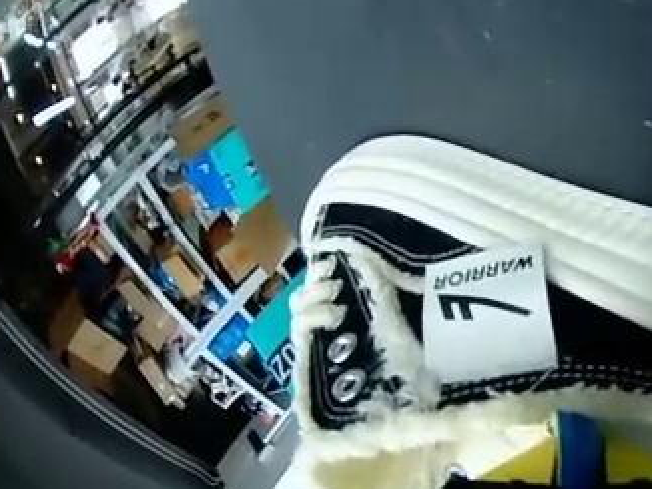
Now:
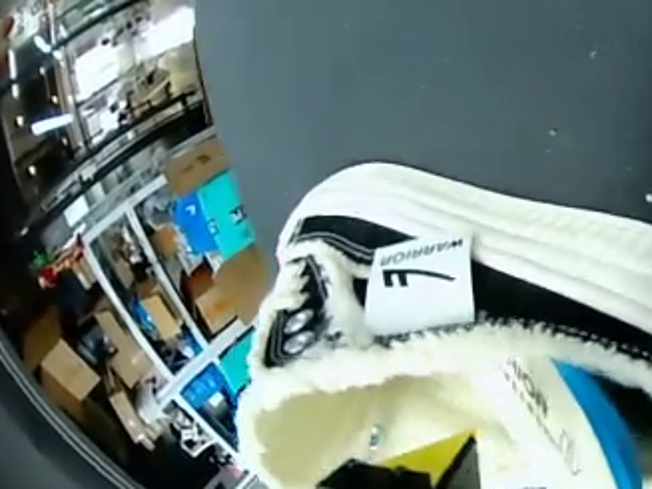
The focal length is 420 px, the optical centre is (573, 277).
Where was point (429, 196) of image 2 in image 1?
[479, 185]
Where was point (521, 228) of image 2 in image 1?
[597, 240]
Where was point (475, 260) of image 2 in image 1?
[551, 284]
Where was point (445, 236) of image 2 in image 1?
[509, 248]
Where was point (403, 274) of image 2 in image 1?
[465, 303]
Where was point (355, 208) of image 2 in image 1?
[391, 197]
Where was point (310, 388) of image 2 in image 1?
[373, 451]
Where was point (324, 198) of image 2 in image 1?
[349, 179]
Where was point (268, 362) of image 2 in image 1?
[318, 416]
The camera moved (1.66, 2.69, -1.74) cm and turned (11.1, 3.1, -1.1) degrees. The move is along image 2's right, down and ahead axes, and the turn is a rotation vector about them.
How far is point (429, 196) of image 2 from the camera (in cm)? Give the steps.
In image 1: (479, 185)
Lens distortion: too large to triangulate
Estimated depth ≈ 15.0 cm
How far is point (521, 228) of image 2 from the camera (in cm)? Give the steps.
In image 1: (597, 240)
Lens distortion: small
Corrected for the turn = (597, 240) rotated by (-11.1, -3.1, 1.1) degrees = (574, 322)
Disparity in y = 322 - 228 = 94 px
Pixels from centre = 322 - 277 = 45 px
Depth = (focal length × move down - pixels from centre × move ahead) / disparity = (420 × 2.69 - 45 × (-1.74)) / 94 = (1129.8 - (-78.3)) / 94 = 1208.1 / 94 = 12.9 cm
